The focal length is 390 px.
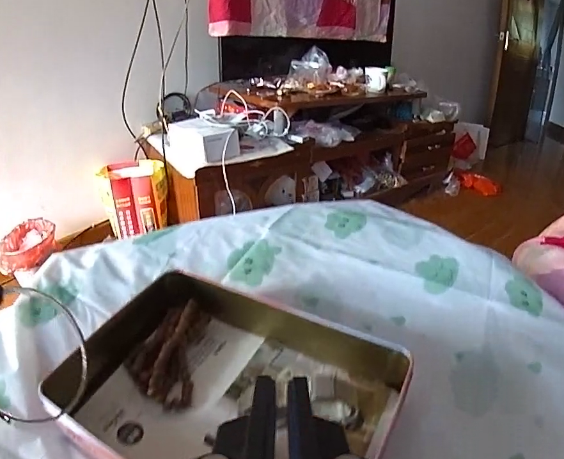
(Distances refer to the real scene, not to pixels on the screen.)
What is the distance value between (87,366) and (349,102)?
1.32 meters

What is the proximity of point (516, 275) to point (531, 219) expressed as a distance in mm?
1967

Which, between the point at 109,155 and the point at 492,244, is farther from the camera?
the point at 492,244

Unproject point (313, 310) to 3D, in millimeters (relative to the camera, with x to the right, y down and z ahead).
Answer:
(27, 70, 334)

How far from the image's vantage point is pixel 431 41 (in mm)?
2082

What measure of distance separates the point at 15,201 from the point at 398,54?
2.00 m

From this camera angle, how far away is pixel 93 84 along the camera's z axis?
49.83 inches

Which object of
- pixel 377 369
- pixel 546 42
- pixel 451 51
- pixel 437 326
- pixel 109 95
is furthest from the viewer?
pixel 546 42

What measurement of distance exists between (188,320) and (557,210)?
8.623 ft

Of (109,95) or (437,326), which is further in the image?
(109,95)

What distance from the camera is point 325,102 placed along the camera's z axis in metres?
1.33

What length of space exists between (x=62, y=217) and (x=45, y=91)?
521 mm

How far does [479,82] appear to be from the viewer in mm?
2558

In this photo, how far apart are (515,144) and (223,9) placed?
3.17 meters

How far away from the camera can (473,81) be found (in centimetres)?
250.0

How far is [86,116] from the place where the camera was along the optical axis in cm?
130.4

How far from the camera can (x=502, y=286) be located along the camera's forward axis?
0.35m

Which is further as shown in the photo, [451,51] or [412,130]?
[451,51]

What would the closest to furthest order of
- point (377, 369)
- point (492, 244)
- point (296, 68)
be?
point (377, 369), point (296, 68), point (492, 244)

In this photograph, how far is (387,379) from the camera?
0.837 ft

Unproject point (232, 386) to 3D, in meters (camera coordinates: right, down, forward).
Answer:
(-0.036, 0.111, 0.262)

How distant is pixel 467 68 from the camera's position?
2390 millimetres

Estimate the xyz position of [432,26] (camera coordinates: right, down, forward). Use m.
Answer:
(0.899, -1.263, 2.031)
